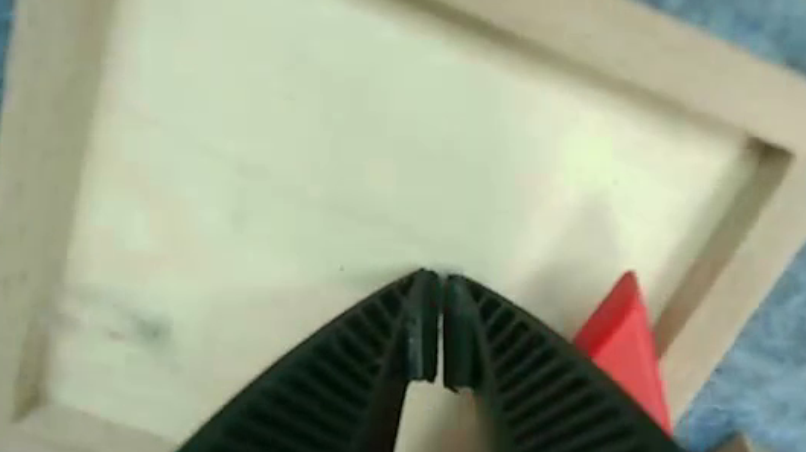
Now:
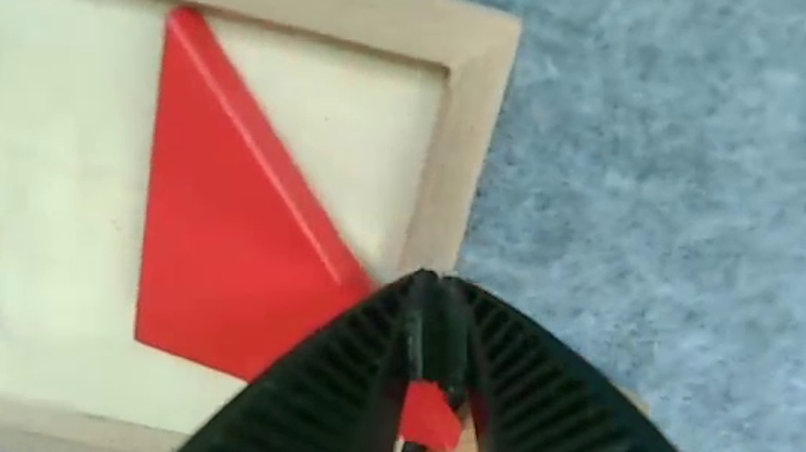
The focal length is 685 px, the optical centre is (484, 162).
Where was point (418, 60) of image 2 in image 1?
[747, 133]
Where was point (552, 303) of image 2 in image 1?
[787, 404]
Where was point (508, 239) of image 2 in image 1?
[765, 333]
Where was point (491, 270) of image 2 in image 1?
[738, 364]
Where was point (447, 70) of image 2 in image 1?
[777, 149]
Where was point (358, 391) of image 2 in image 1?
on the gripper
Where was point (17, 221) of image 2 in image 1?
[221, 243]
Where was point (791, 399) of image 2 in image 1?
out of view
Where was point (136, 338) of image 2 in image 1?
hidden
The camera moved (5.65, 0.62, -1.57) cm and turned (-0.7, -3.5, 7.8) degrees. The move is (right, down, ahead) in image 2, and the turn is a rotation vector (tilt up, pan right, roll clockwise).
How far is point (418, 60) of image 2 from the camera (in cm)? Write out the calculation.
In image 1: (747, 133)
Lens distortion: small
Without the rotation = (747, 133) rotated by (0.7, 3.5, -7.8) degrees = (789, 85)
Disparity in x = 789 - 418 = 371 px
Pixels from centre = 789 - 484 = 305 px
Depth = (focal length * move right - pixels from centre * move ahead) / disparity = (685 * 5.65 - 305 * (-1.57)) / 371 = (3870.25 - (-478.85)) / 371 = 4349.1 / 371 = 11.7 cm
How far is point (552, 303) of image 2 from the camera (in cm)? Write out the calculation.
In image 1: (787, 404)
Lens distortion: small
Without the rotation = (787, 404) rotated by (0.7, 3.5, -7.8) degrees = (868, 355)
Disparity in x = 868 - 552 = 316 px
Pixels from centre = 868 - 484 = 384 px
Depth = (focal length * move right - pixels from centre * move ahead) / disparity = (685 * 5.65 - 384 * (-1.57)) / 316 = (3870.25 - (-602.88)) / 316 = 4473.13 / 316 = 14.2 cm
